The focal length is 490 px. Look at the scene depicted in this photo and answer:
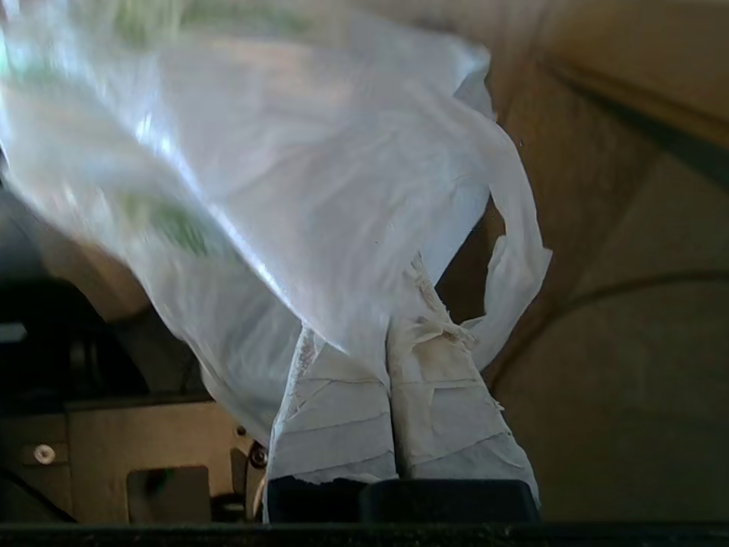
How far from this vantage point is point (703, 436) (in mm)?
892

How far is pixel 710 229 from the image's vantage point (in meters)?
0.75

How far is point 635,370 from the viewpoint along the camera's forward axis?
2.795ft

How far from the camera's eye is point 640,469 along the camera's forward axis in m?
0.92

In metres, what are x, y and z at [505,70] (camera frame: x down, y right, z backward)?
(-0.250, 0.172, -0.620)

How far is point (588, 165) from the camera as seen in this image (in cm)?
69.8

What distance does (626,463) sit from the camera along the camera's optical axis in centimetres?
91.7

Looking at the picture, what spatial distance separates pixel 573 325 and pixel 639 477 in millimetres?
347

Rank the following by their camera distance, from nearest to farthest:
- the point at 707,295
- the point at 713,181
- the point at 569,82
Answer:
1. the point at 569,82
2. the point at 713,181
3. the point at 707,295

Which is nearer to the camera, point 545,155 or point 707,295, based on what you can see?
point 545,155

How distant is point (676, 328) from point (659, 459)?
0.843 ft

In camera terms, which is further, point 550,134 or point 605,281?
point 605,281

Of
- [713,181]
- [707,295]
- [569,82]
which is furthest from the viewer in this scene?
[707,295]

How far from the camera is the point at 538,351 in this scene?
0.84 meters

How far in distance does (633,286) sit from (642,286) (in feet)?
0.04

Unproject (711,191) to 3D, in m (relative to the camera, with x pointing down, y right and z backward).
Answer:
(-0.114, 0.481, -0.720)

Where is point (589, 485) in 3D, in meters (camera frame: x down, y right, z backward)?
(0.390, 0.412, -0.933)

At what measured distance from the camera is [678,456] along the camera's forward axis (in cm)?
90.6

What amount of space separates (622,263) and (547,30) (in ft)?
1.19

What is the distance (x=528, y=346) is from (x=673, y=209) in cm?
29.2

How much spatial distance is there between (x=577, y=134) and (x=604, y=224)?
14.7cm

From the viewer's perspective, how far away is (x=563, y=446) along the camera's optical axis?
3.019 feet
